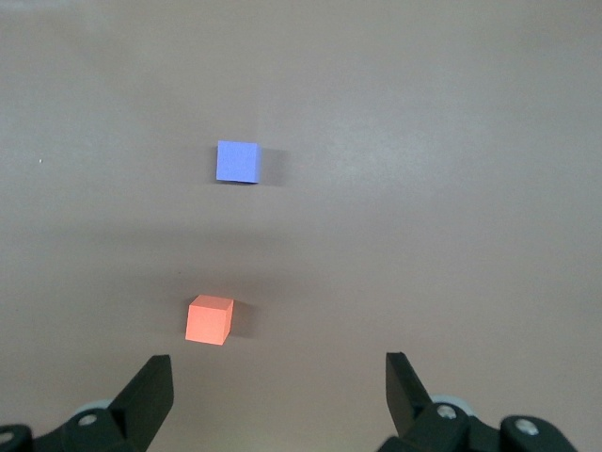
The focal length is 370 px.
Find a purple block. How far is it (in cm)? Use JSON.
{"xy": [236, 160], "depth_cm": 56.2}
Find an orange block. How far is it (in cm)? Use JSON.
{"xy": [209, 321], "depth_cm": 59.3}
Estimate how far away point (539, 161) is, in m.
0.612
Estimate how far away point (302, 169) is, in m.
0.620
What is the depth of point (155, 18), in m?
0.593
